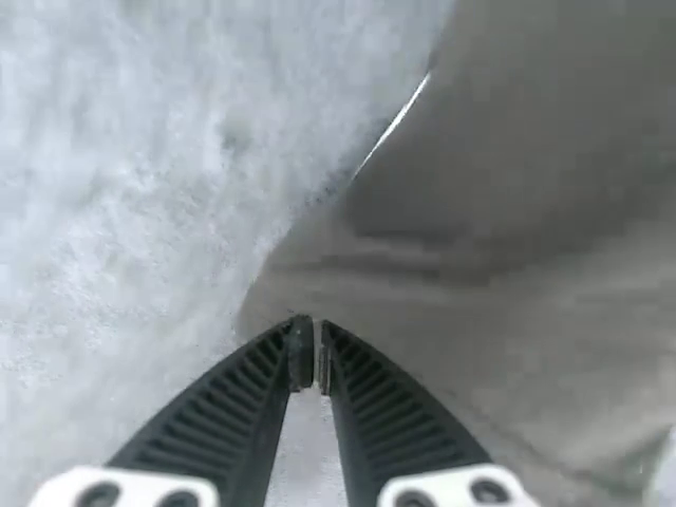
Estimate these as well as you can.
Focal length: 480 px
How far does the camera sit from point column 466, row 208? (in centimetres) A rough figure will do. 17 centimetres.
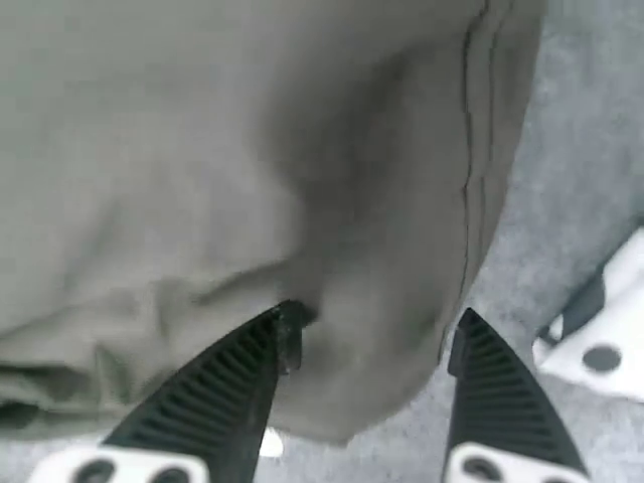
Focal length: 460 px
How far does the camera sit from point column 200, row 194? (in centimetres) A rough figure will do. 14 centimetres.
